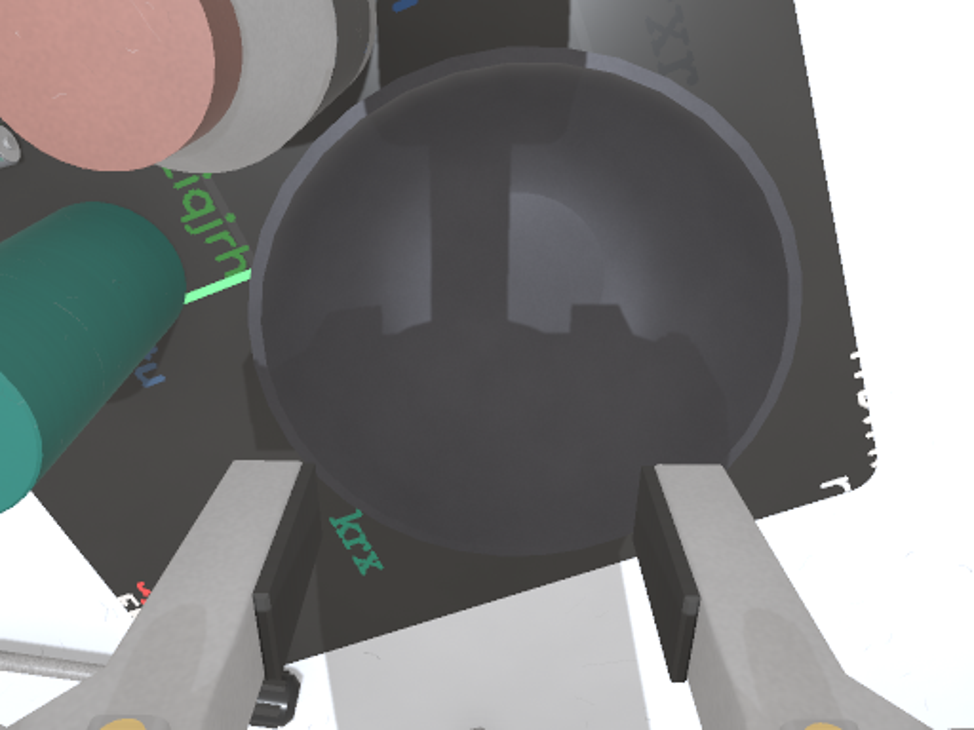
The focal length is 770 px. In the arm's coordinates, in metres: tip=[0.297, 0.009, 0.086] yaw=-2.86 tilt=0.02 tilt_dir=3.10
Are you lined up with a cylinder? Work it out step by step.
Cylinder: at (75, 327)
Spot straight below the gripper: (472, 248)
Offset right in the picture ≈ -0.084 m
Offset up in the picture ≈ -0.001 m
Picture right, in the arm's axes = (cos(yaw), sin(yaw)) = (cos(-2.86), sin(-2.86)) = (-0.961, -0.278)
Picture up, in the arm's axes = (-sin(yaw), cos(yaw)) = (0.278, -0.961)
Move = offset right × picture right + offset up × picture up = -0.084 × (-0.961, -0.278) + (-0.001) × (0.278, -0.961) = (0.080, 0.024) m
New position = tip + move = (0.297, 0.009) + (0.080, 0.024) = (0.377, 0.033) m
Distance to move = √(0.080² + 0.024²) = 0.084 m
Lined up (within 0.02 m)? 0.084 ≥ 0.02, so no
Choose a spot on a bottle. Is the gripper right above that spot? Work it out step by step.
Bottle: at (175, 76)
Spot straight below the gripper: (472, 248)
Offset right in the picture ≈ -0.037 m
Offset up in the picture ≈ 0.056 m
Picture right, in the arm's axes = (cos(yaw), sin(yaw)) = (cos(-2.86), sin(-2.86)) = (-0.961, -0.278)
Picture up, in the arm's axes = (-sin(yaw), cos(yaw)) = (0.278, -0.961)
Move = offset right × picture right + offset up × picture up = -0.037 × (-0.961, -0.278) + 0.056 × (0.278, -0.961) = (0.051, -0.044) m
New position = tip + move = (0.297, 0.009) + (0.051, -0.044) = (0.348, -0.035) m
Distance to move = √(0.051² + (-0.044)²) = 0.067 m
Lined up (within 0.02 m)? 0.067 ≥ 0.02, so no
